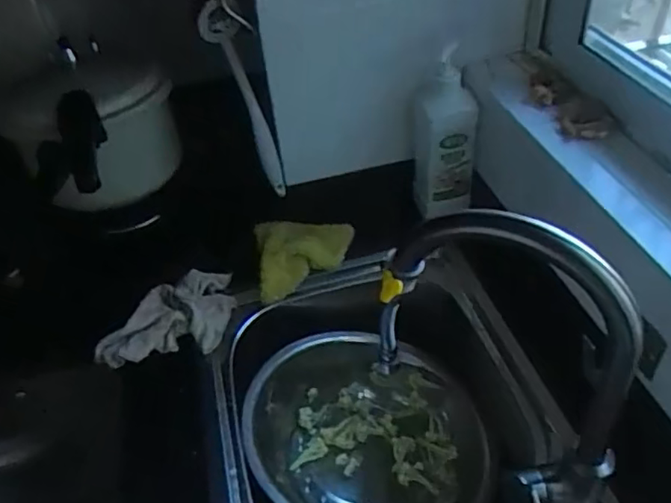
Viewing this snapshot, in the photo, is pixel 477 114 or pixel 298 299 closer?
pixel 477 114

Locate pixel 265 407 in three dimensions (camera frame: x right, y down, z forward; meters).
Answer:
(-0.106, 0.237, 0.903)

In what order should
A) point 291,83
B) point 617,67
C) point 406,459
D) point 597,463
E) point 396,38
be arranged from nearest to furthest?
point 597,463 → point 617,67 → point 406,459 → point 396,38 → point 291,83

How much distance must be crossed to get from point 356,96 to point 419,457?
61.6cm

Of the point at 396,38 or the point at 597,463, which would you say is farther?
the point at 396,38

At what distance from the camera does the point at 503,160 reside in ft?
2.717

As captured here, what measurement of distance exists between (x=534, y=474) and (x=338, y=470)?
1.070 feet

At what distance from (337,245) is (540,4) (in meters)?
0.504

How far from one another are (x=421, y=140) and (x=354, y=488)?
0.493m

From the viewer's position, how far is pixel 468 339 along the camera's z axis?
1.001 m

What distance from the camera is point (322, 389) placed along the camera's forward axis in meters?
0.937

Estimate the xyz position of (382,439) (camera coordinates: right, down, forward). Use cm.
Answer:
(6.6, 26.2, 82.9)

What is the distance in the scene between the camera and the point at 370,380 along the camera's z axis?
35.96 inches

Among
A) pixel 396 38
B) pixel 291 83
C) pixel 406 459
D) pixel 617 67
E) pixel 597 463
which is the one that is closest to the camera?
pixel 597 463

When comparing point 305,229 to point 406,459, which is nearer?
point 406,459

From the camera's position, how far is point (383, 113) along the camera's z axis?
109.2 cm

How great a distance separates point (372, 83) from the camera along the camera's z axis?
101.7cm

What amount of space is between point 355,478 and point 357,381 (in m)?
0.158

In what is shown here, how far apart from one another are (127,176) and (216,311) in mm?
258

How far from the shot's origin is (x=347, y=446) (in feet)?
2.715

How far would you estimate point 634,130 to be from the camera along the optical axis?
665 millimetres

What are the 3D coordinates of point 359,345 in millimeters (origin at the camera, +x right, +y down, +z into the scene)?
(36, 145, 922)

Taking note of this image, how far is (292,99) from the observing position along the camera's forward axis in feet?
3.741
